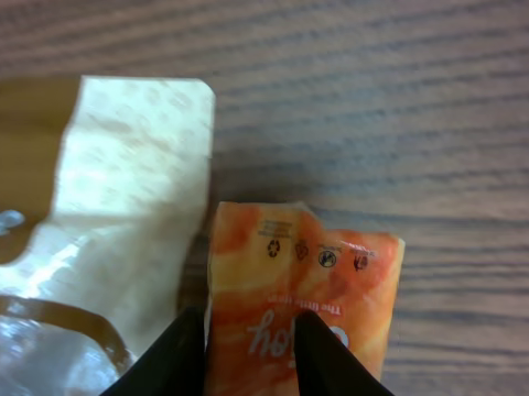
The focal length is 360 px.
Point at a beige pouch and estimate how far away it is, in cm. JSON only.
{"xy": [56, 168], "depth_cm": 10.5}
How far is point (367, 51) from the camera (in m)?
0.116
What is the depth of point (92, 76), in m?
0.122
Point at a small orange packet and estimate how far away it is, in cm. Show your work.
Pixel: (292, 267)
Opposite edges: (210, 298), (392, 305)
Apparent size = sqrt((392 - 210)**2 + (305 - 298)**2) = 182 px
Real size ~ 4.5 cm
Distance from the camera = focal length * real size / apparent size = 360 * 4.5 / 182 = 8.9 cm
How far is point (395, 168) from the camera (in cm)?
11.5
